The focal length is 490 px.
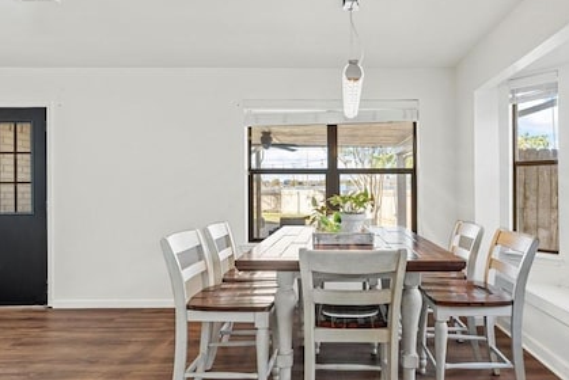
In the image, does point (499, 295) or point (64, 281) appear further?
point (64, 281)

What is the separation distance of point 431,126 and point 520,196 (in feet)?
3.69

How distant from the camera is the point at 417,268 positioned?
2.16 m

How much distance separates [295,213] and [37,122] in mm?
2667

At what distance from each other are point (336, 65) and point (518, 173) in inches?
77.0

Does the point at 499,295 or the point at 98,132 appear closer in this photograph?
the point at 499,295

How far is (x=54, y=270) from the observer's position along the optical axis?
16.6 ft

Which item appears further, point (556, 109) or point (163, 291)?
point (163, 291)

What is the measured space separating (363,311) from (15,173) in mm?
4187

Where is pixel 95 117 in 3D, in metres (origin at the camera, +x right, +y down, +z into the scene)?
(-1.81, -0.70, 5.01)

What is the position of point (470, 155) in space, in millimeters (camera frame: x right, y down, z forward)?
(1651, -307, 4220)

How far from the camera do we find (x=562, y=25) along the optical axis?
2.47m

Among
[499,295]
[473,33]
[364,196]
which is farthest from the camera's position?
[473,33]

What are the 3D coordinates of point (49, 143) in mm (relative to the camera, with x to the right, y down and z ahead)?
(-2251, -452, 5049)

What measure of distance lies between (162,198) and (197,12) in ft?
6.84

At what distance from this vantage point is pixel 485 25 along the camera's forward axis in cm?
347

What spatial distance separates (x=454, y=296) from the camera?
2527mm

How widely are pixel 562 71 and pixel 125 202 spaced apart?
406 cm

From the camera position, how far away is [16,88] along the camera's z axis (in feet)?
16.7

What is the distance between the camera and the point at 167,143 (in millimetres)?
4954

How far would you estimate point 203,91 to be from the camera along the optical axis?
4.94 meters

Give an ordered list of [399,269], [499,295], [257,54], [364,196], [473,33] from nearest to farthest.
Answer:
1. [399,269]
2. [499,295]
3. [364,196]
4. [473,33]
5. [257,54]

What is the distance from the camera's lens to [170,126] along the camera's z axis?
4952mm
